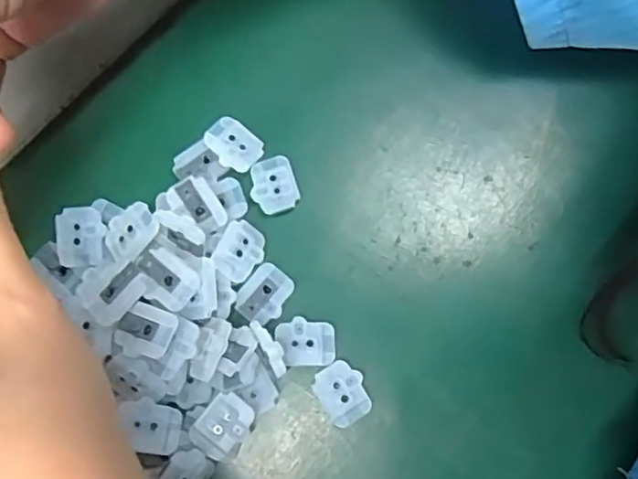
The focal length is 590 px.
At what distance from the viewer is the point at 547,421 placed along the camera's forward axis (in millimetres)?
211

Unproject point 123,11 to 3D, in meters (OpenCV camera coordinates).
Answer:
(-0.083, -0.097, 0.251)

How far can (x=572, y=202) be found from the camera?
232 mm

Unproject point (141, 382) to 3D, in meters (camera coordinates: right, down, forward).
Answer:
(-0.060, 0.048, 0.199)

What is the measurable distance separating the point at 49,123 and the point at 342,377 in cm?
15.1

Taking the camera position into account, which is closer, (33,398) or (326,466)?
(33,398)

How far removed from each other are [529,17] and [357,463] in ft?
0.556

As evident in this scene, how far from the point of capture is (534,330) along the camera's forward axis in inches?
8.74

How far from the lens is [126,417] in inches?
7.67

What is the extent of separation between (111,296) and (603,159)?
192mm

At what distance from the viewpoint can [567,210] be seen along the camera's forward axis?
0.762ft

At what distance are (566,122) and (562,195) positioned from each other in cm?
3.0

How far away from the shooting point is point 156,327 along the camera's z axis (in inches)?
7.65

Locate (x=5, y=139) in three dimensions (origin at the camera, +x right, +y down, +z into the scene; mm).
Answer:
(-94, -30, 177)

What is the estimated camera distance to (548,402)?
21.3 centimetres

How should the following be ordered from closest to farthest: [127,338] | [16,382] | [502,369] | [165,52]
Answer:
[16,382], [127,338], [502,369], [165,52]

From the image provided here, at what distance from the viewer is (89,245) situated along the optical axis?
216 mm

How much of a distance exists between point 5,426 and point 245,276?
3.82 inches

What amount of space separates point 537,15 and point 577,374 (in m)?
0.129

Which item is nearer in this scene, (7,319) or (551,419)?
(7,319)

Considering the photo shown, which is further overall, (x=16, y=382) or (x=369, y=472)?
(x=369, y=472)

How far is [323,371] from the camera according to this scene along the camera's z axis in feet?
0.693

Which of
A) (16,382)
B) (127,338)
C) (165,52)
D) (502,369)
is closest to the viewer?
(16,382)
